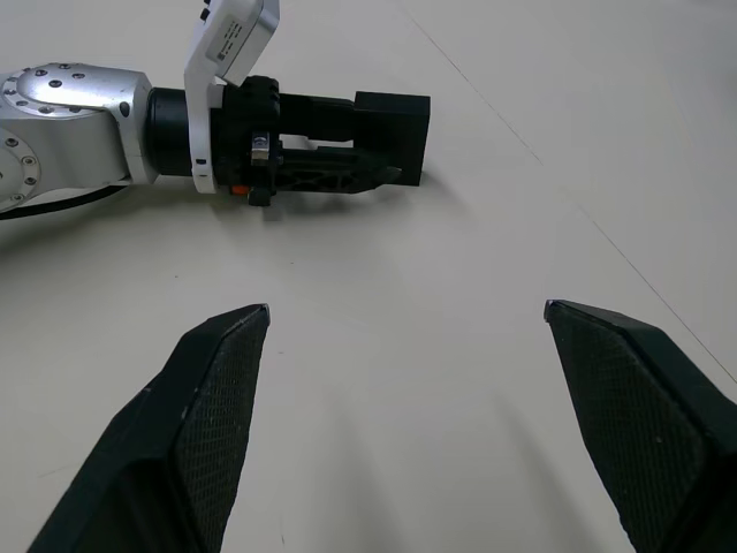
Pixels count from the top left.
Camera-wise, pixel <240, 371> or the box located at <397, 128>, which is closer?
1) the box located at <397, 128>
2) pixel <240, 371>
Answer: 2) pixel <240, 371>
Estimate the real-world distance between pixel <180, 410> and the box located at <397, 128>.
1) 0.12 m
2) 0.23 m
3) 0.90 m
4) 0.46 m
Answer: 2) 0.23 m
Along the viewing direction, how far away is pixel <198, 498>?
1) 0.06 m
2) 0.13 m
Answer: 1) 0.06 m
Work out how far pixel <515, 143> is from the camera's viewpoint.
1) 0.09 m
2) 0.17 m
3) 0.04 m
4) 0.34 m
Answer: 4) 0.34 m
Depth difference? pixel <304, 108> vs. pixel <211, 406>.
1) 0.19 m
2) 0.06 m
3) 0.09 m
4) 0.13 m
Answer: 1) 0.19 m
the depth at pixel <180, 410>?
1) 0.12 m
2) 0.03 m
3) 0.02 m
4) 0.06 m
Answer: 4) 0.06 m
